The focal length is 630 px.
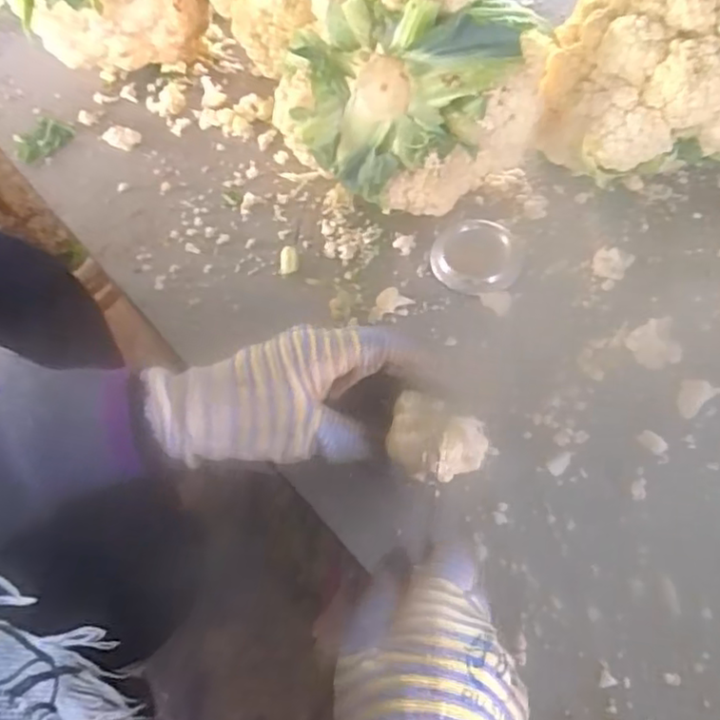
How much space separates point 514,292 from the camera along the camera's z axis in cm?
41.3

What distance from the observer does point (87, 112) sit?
1.797 feet

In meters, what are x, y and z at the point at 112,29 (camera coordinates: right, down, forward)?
(-0.179, -0.246, 0.493)

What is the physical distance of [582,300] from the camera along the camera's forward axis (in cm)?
40.2

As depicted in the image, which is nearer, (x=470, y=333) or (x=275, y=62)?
(x=470, y=333)

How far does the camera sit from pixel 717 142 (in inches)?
14.16

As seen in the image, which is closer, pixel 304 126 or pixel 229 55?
pixel 304 126

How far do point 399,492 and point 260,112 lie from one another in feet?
1.094

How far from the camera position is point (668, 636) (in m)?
0.298

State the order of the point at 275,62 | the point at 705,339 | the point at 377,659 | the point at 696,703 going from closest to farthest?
the point at 377,659 → the point at 696,703 → the point at 705,339 → the point at 275,62

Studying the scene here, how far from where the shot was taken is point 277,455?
12.52 inches

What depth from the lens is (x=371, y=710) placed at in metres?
0.243

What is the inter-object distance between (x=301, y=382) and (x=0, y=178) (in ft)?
1.989

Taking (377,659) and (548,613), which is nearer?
(377,659)

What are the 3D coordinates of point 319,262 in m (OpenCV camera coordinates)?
(-0.026, -0.069, 0.446)

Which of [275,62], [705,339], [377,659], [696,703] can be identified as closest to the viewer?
[377,659]

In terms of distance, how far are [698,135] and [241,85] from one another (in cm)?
37.1

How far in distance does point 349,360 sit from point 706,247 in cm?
27.3

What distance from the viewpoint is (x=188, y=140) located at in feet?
1.725

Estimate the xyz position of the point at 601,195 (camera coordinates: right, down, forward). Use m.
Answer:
(0.180, -0.123, 0.442)

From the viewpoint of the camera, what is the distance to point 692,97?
0.331 metres

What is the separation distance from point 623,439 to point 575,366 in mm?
55

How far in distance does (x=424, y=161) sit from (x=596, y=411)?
0.189 m
